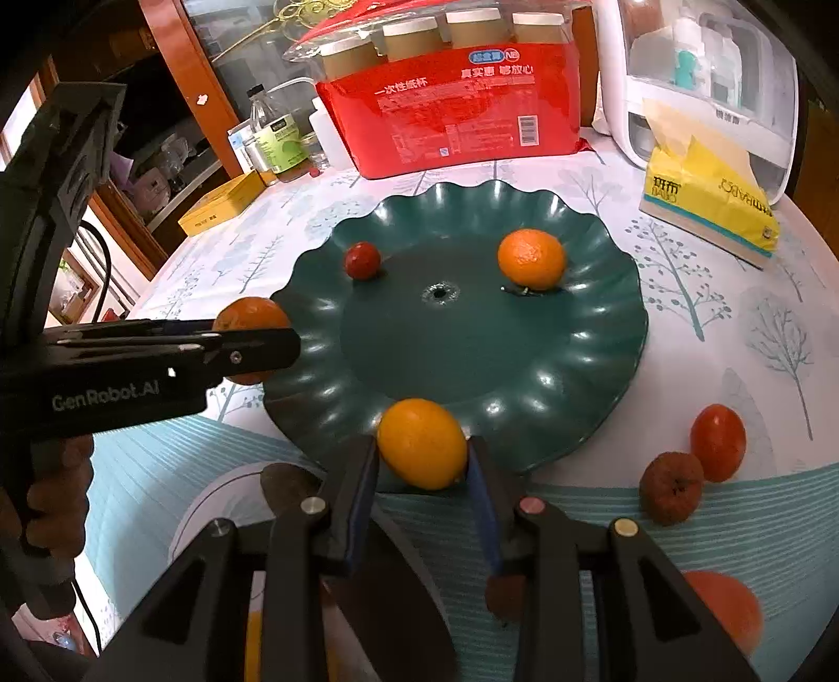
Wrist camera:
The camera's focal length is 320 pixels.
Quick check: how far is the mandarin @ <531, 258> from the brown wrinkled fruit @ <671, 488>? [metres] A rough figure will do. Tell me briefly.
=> Straight line: 0.13 m.
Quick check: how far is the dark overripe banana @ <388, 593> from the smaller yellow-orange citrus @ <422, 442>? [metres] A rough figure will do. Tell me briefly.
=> Straight line: 0.06 m.
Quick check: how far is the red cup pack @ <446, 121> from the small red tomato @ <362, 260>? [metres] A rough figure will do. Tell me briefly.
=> Straight line: 0.20 m.
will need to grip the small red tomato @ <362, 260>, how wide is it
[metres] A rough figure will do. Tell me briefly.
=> Something like 0.03 m.
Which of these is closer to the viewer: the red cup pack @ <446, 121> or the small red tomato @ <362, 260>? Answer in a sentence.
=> That's the small red tomato.
